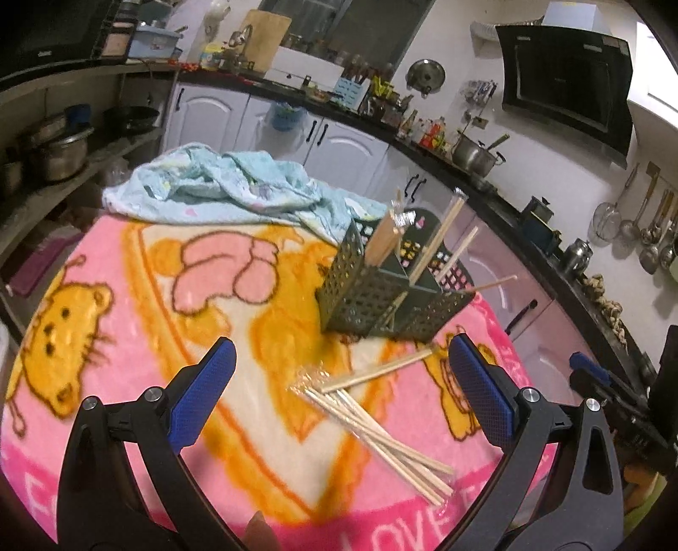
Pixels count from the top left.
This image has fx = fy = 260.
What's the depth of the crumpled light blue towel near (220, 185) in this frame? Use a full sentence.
The distance from the camera to the crumpled light blue towel near (220, 185) is 40.5 cm.

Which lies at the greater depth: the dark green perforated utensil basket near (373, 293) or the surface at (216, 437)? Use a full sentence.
Between the dark green perforated utensil basket near (373, 293) and the surface at (216, 437), the more distant from the lens is the dark green perforated utensil basket near (373, 293).

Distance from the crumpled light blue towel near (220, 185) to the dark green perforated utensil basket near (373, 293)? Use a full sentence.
Going straight from the dark green perforated utensil basket near (373, 293) to the crumpled light blue towel near (220, 185) covers 32.2 cm.

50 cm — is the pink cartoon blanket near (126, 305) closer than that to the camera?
yes

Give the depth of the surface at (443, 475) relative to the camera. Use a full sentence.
The distance between the lens and the surface at (443, 475) is 20.5 cm.

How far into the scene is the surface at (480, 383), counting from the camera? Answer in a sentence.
The distance between the camera and the surface at (480, 383) comes out to 8.0 cm.

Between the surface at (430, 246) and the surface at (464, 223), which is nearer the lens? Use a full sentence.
Comparing the surface at (464, 223) and the surface at (430, 246), the smaller distance from the camera belongs to the surface at (430, 246).

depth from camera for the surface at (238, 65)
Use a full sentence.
In camera coordinates, the surface at (238, 65) has a depth of 120.0 cm.

